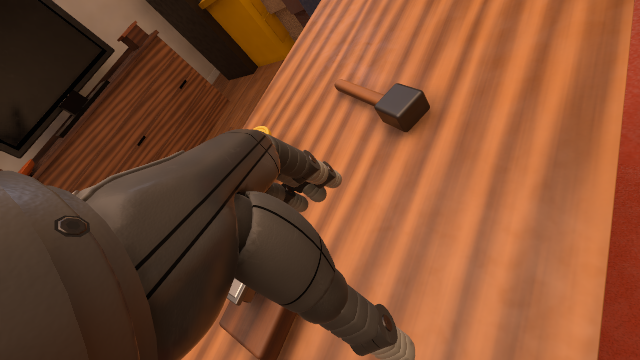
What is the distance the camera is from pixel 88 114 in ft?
7.324

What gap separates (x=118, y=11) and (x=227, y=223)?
4004mm

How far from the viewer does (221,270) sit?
0.212 ft

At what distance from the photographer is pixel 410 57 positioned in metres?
0.527

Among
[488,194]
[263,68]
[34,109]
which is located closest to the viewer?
[488,194]

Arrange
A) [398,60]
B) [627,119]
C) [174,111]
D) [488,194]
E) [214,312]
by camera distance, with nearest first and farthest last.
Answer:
[214,312] < [488,194] < [398,60] < [627,119] < [174,111]

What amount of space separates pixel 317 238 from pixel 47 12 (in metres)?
3.174

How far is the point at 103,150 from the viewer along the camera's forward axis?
2.346 metres

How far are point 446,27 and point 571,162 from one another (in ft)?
1.096

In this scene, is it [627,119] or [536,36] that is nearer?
[536,36]

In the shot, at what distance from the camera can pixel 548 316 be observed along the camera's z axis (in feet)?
0.807

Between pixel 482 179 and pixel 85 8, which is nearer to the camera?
pixel 482 179

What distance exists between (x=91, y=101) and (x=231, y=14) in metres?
1.367

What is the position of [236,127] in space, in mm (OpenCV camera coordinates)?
(-768, -483, 2681)

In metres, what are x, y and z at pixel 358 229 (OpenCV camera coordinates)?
(0.053, 0.068, 0.399)

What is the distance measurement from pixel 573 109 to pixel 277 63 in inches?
114.20

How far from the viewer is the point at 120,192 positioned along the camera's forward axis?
0.058 metres

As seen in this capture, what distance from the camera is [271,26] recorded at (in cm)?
267.0

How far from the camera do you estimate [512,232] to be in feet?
0.961

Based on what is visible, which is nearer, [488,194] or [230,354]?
[488,194]

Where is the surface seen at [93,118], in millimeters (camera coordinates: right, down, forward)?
(-1771, -481, 2280)

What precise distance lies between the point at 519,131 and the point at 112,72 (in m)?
3.233

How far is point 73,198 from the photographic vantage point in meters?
0.050
